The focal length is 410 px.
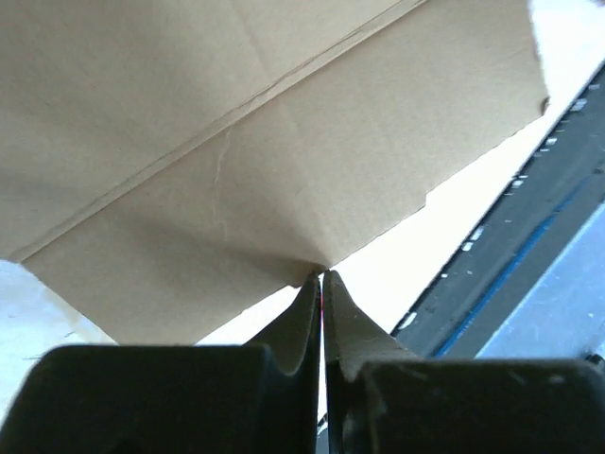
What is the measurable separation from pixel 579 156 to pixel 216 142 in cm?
23.4

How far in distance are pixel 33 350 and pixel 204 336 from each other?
0.183 ft

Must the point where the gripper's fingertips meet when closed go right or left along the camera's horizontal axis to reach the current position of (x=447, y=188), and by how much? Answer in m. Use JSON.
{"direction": "right", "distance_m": 0.065}

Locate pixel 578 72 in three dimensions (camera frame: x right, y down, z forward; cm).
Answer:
(14.5, -8.1, 20.5)

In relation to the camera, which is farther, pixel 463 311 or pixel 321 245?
pixel 463 311

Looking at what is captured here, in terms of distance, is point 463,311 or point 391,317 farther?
point 463,311

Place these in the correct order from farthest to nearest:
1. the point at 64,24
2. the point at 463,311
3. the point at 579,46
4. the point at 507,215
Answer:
1. the point at 463,311
2. the point at 507,215
3. the point at 579,46
4. the point at 64,24

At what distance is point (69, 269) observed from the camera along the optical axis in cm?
12.8

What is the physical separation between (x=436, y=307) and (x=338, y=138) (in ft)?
0.542

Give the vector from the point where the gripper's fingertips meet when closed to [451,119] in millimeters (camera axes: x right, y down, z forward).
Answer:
(48, -59, 0)

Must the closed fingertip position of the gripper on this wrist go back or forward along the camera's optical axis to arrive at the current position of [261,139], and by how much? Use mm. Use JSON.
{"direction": "back", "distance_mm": 20}

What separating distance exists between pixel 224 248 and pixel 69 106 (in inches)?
2.46

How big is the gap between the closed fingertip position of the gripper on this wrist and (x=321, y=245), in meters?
0.015

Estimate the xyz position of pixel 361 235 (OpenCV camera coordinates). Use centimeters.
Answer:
(2.4, 0.3, 16.3)

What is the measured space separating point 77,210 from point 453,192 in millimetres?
168

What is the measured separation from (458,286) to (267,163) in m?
0.179

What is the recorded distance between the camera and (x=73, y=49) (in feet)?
0.327

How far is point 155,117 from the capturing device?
0.376 feet

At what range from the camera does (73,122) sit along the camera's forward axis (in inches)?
4.23

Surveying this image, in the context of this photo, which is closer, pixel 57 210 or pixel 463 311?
pixel 57 210

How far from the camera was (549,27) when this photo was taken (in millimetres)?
177

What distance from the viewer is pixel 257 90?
121 millimetres

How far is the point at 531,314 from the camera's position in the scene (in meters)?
0.348

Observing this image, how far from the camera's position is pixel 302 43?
0.120 m

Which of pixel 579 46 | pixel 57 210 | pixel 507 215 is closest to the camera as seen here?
pixel 57 210

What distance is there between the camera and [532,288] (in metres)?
0.318

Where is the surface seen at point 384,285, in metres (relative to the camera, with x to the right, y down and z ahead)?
(0.045, 0.032, 0.221)
